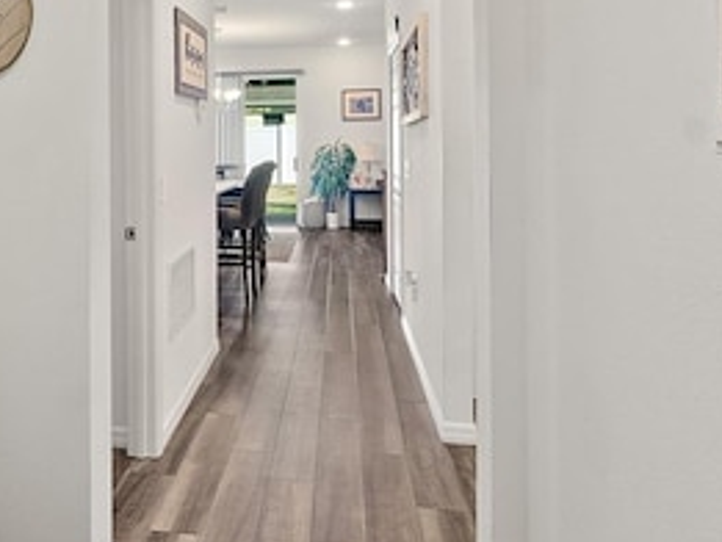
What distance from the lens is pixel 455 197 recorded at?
151 inches

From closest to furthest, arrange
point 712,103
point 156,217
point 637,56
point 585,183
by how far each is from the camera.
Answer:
point 712,103
point 637,56
point 585,183
point 156,217

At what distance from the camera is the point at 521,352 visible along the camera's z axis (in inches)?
85.0

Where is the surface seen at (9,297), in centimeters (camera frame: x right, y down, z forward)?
(-98, 8, 213)

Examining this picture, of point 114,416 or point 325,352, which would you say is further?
point 325,352

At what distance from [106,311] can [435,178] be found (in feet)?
7.51

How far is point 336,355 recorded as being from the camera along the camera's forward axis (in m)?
5.28

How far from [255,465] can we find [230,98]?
9763 millimetres

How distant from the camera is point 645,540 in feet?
4.48

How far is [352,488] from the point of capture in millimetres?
3297

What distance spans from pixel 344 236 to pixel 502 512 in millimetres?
9481

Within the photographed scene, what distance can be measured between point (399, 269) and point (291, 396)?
234 centimetres

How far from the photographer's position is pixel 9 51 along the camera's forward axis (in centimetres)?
202

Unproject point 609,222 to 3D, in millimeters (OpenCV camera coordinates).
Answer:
(396, -89, 1491)

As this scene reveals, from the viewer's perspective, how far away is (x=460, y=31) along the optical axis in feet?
12.3

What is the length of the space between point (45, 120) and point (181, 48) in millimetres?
1931

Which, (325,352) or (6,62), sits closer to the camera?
(6,62)

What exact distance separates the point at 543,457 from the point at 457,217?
1.96 meters

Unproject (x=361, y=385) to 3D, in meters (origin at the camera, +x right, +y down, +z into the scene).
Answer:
(-0.04, 0.62, 4.66)

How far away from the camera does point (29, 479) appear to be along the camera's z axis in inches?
86.5

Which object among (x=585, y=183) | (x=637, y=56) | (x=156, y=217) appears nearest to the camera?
(x=637, y=56)

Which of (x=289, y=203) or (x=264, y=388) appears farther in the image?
(x=289, y=203)

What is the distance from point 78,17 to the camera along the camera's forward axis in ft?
6.64
